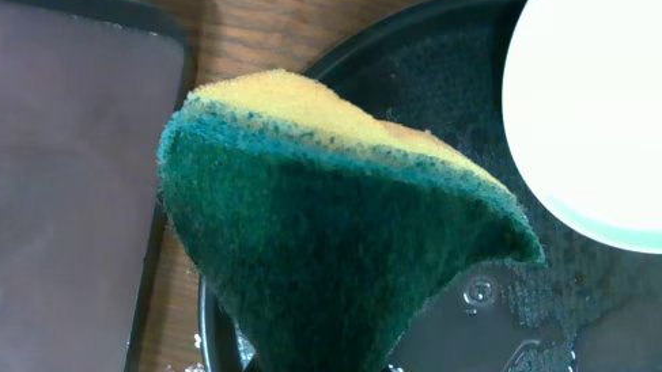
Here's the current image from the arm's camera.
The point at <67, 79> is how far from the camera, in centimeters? 25.3 cm
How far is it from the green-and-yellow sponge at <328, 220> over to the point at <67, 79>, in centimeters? 25.8 cm
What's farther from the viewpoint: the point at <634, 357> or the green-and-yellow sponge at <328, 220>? the point at <634, 357>
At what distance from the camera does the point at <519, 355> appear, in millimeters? 266 mm
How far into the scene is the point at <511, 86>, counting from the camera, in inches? 9.0 in
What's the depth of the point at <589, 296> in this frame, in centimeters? 26.5 cm
